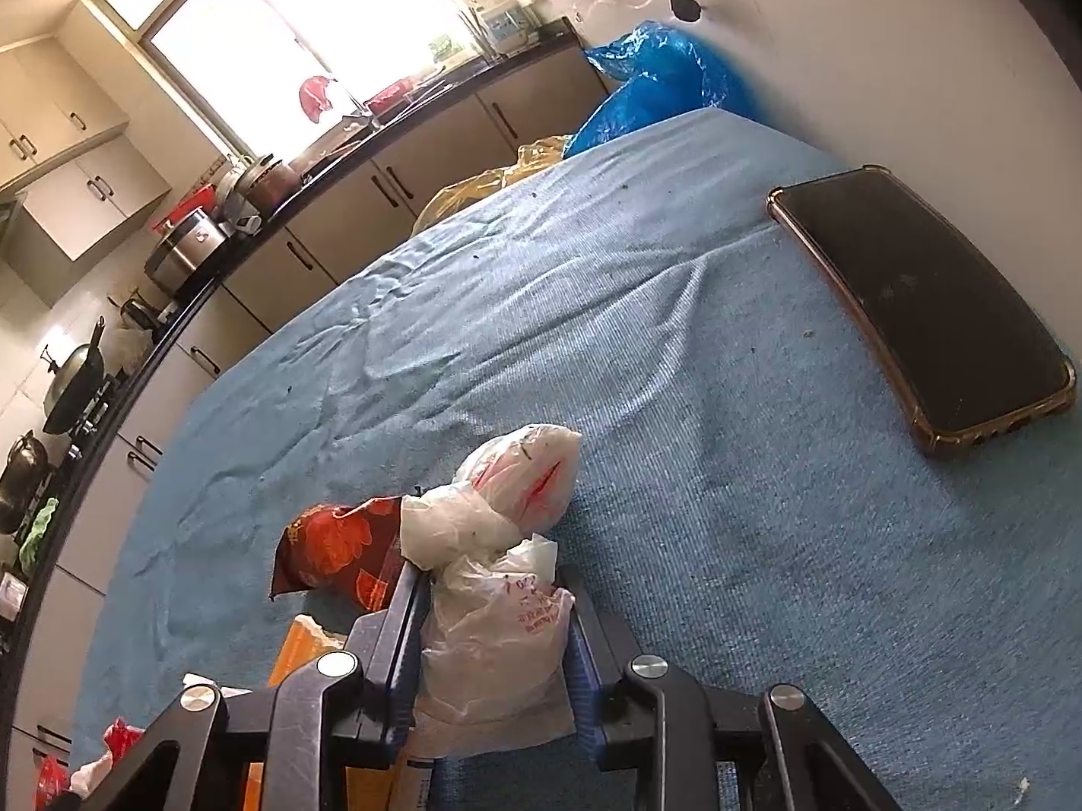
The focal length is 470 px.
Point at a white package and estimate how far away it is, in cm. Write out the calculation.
Position in the image: (525, 473)
Edges: (492, 439), (570, 497)
Apparent size = sqrt((570 - 492)^2 + (497 - 439)^2) = 97 px
True size ≈ 2.7 cm
Distance = focal length * true size / apparent size = 470 * 2.7 / 97 = 13.1 cm
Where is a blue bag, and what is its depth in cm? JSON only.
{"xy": [652, 72], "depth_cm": 44.7}
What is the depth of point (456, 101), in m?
1.051
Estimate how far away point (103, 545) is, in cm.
80.8
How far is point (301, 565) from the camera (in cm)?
16.3
